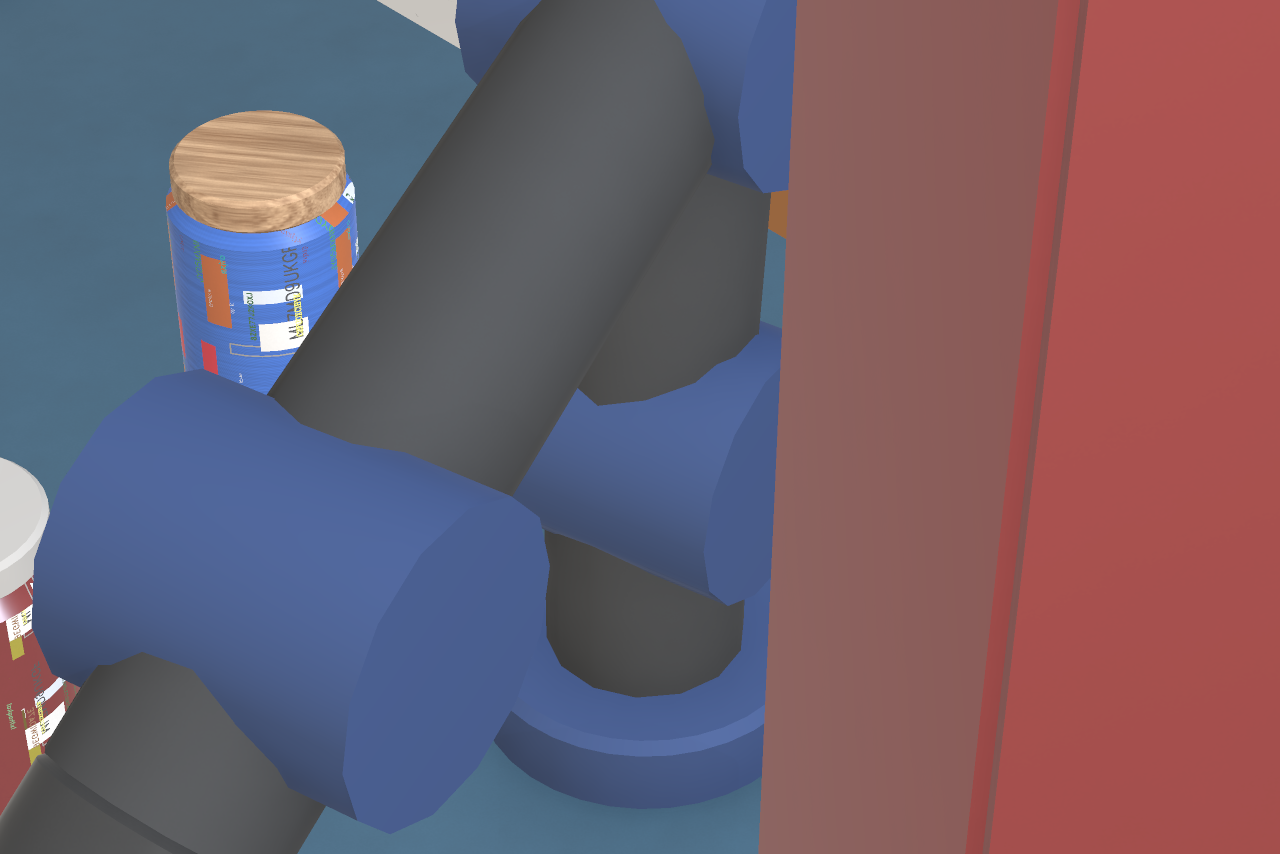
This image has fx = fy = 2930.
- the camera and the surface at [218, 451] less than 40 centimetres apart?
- Nope
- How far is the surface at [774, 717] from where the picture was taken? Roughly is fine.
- Approx. 93 centimetres
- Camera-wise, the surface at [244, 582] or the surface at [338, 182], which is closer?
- The surface at [244, 582]
